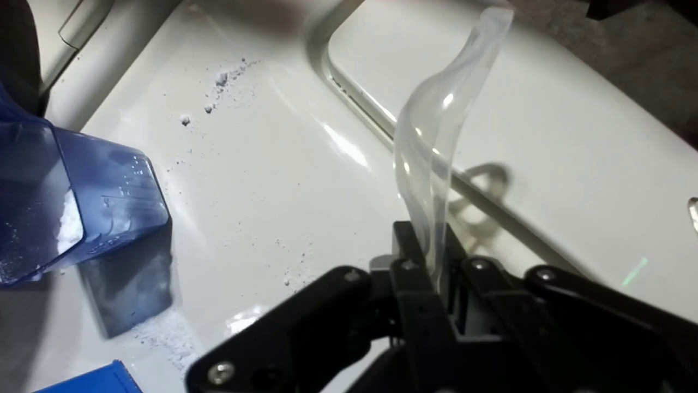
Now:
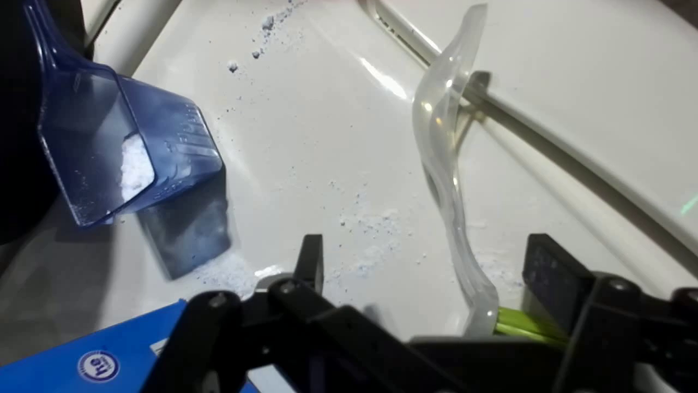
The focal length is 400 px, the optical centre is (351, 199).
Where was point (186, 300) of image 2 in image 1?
[123, 362]
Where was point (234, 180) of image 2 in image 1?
[180, 234]
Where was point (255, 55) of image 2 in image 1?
[207, 110]
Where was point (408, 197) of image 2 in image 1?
[353, 259]
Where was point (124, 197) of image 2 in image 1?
[59, 251]
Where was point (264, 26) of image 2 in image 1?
[217, 82]
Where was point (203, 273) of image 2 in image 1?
[142, 332]
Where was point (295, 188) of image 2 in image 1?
[241, 244]
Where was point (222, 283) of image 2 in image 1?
[160, 344]
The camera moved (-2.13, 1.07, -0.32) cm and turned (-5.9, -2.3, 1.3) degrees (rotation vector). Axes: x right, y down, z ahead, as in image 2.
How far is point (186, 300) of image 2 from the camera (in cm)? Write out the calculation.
Same point in image 1: (123, 362)
Lens distortion: small
With the camera's turn undone = (123, 362) rotated by (5.9, 2.3, -1.3) degrees = (154, 318)
Parallax in x = 154 - 186 = -32 px
Pixels from centre = 154 - 351 = -197 px
Depth = (focal length · move right - pixels from centre · move ahead) / parallax = (400 · (-2.13) - (-197) · (-0.32)) / (-32) = (-852 - 63.04) / (-32) = -915.04 / (-32) = 28.6 cm
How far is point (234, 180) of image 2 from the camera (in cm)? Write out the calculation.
Same point in image 1: (180, 234)
Lens distortion: small
With the camera's turn undone = (180, 234) rotated by (5.9, 2.3, -1.3) degrees = (200, 196)
Parallax in x = 200 - 234 = -34 px
Pixels from centre = 200 - 351 = -151 px
Depth = (focal length · move right - pixels from centre · move ahead) / parallax = (400 · (-2.13) - (-151) · (-0.32)) / (-34) = (-852 - 48.32) / (-34) = -900.32 / (-34) = 26.5 cm
